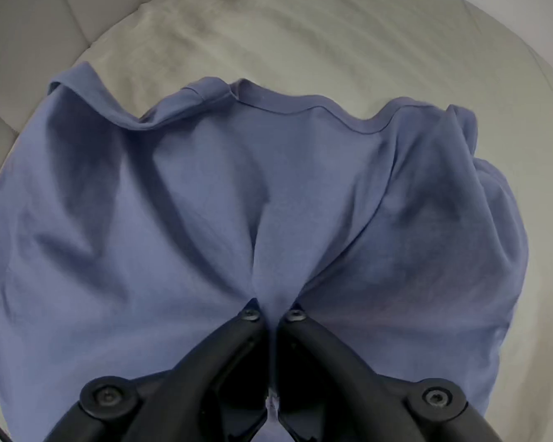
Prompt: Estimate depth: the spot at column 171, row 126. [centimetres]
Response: 14.5 cm.

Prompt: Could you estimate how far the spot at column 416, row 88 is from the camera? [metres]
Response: 0.168 m.

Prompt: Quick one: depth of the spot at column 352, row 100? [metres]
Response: 0.159 m.

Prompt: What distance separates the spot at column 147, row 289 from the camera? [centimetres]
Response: 12.2 cm.

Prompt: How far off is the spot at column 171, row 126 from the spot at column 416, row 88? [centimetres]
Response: 21.3 cm.

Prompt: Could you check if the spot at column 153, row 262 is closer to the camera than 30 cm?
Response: Yes.

